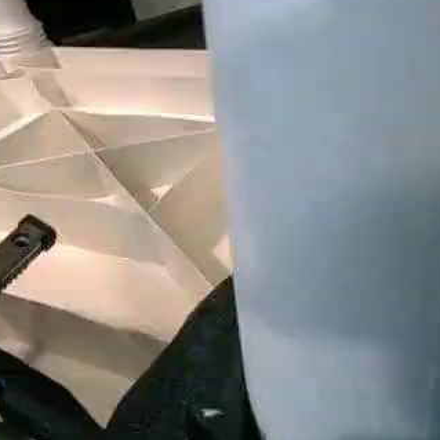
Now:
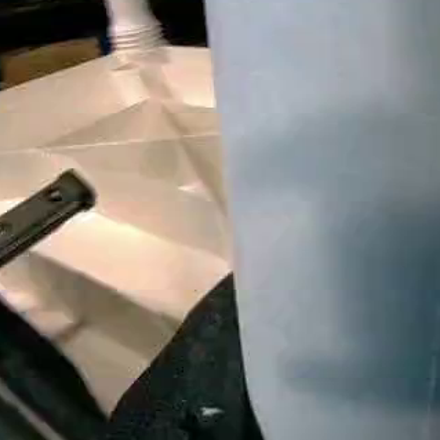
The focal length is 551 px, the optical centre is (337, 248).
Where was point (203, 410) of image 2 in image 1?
on the gripper
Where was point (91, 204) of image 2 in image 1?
[51, 244]
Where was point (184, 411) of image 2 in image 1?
on the gripper
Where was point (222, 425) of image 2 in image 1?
on the gripper
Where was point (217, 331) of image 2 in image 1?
on the gripper
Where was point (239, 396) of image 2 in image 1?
on the gripper
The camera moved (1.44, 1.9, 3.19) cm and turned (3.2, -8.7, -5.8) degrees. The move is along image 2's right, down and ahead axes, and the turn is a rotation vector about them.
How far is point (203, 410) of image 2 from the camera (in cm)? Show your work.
Same point in image 1: it moves with the camera, so can't triangulate
Depth ≈ 6.4 cm
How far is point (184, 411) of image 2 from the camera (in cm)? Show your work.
Same point in image 1: it moves with the camera, so can't triangulate
Depth ≈ 6.3 cm
